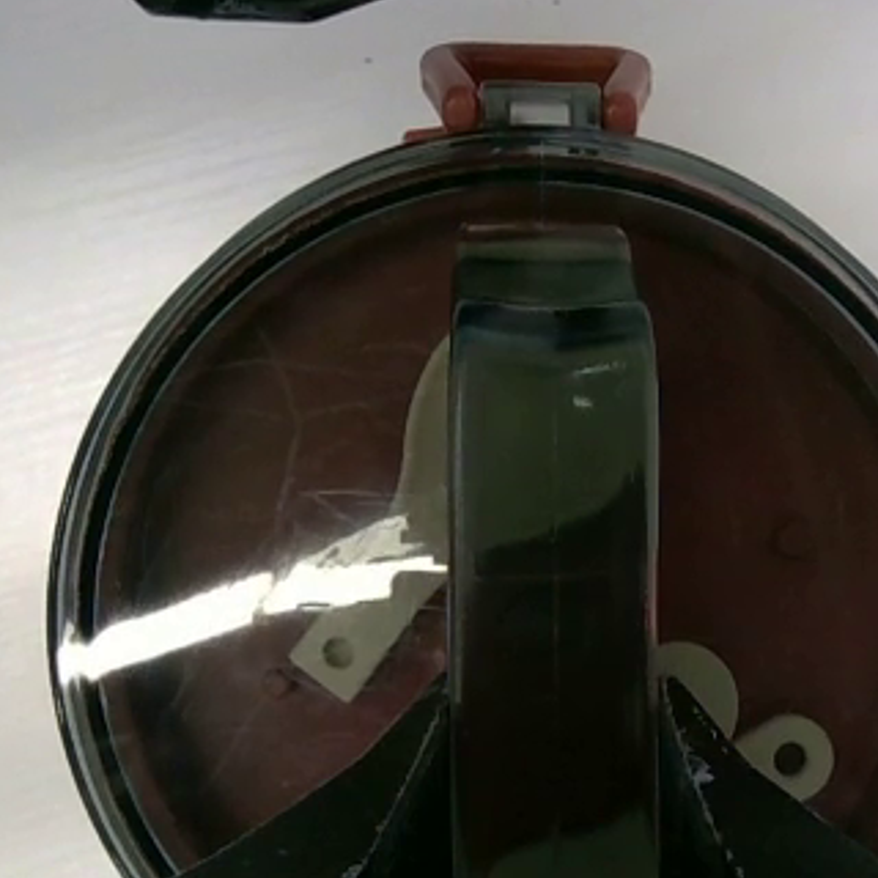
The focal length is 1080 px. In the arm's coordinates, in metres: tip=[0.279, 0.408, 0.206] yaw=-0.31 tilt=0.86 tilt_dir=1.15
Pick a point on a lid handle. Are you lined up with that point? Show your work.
Lid handle: at (558, 541)
Spot straight below the gripper: (554, 692)
Error right in the image ≈ -0.004 m
Error up in the image ≈ 0.022 m
Image right, in the arm's axes = (cos(yaw), sin(yaw)) = (cos(-0.31), sin(-0.31)) = (0.952, -0.305)
Image up, in the arm's axes = (-sin(yaw), cos(yaw)) = (0.305, 0.952)
Move = error right × image right + error up × image up = -0.004 × (0.952, -0.305) + 0.022 × (0.305, 0.952) = (0.003, 0.022) m
Goal = tip + move = (0.279, 0.408) + (0.003, 0.022) = (0.282, 0.430) m
Length of the move = √(0.003² + 0.022²) = 0.022 m
Lined up (within 0.02 m)? 0.022 ≥ 0.02, so no
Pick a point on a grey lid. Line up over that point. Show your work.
Grey lid: at (816, 497)
Spot straight below the gripper: (554, 692)
Error right in the image ≈ 0.041 m
Error up in the image ≈ 0.028 m
Image right, in the arm's axes = (cos(yaw), sin(yaw)) = (cos(-0.31), sin(-0.31)) = (0.952, -0.305)
Image up, in the arm's axes = (-sin(yaw), cos(yaw)) = (0.305, 0.952)
Move = error right × image right + error up × image up = 0.041 × (0.952, -0.305) + 0.028 × (0.305, 0.952) = (0.048, 0.014) m
Goal = tip + move = (0.279, 0.408) + (0.048, 0.014) = (0.327, 0.422) m
Length of the move = √(0.048² + 0.014²) = 0.050 m
Lined up before the move (within 0.02 m)? 0.050 ≥ 0.02, so no
